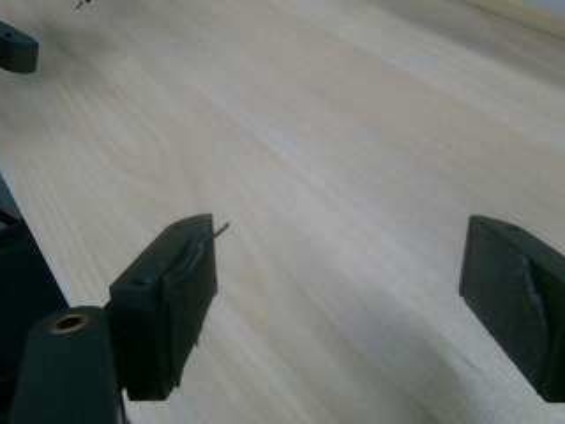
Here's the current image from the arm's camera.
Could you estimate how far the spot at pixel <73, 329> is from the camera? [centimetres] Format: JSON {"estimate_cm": 6.3}
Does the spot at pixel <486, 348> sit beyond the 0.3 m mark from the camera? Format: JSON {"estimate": false}
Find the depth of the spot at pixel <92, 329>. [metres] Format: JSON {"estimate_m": 0.063}
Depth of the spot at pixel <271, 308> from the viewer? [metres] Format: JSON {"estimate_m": 0.143}
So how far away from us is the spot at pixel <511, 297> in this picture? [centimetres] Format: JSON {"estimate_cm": 7.7}
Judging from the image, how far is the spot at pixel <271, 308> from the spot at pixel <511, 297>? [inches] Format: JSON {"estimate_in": 3.4}
